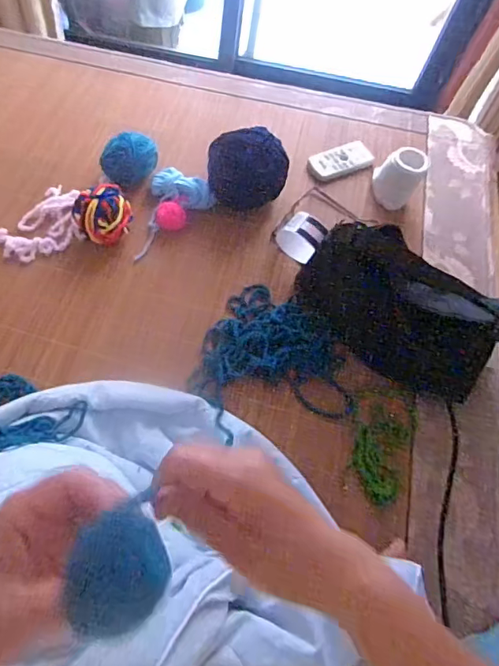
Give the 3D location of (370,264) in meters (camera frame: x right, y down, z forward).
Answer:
(0.165, -0.112, 0.699)

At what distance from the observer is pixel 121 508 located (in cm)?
27.3

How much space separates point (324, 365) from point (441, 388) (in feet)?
0.486

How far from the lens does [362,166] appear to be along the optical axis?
0.888m

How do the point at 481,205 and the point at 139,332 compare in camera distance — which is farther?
the point at 481,205

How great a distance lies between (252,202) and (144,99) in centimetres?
35.4

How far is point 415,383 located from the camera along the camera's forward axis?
0.702 m

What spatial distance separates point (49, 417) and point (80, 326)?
0.515ft

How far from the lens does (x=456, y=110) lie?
1373 millimetres

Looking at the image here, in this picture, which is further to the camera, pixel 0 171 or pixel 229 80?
pixel 229 80

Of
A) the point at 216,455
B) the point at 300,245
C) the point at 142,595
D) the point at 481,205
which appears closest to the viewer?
the point at 142,595

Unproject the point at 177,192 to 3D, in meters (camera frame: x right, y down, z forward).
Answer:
(-0.130, -0.256, 0.785)

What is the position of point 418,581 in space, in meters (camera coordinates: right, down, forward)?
(0.165, 0.241, 0.593)

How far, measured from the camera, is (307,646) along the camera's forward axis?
480 mm

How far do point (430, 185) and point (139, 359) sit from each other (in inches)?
24.26

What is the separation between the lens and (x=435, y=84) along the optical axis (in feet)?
4.594

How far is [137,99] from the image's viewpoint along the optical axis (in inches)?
35.52

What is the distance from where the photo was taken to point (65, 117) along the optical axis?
33.80 inches

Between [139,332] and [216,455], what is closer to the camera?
[216,455]

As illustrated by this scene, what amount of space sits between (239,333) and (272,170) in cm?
30.1

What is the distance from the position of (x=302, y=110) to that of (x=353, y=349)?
539 millimetres

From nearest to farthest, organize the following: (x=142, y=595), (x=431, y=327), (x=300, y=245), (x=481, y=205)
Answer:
(x=142, y=595) < (x=431, y=327) < (x=300, y=245) < (x=481, y=205)

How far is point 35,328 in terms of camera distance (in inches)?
27.70
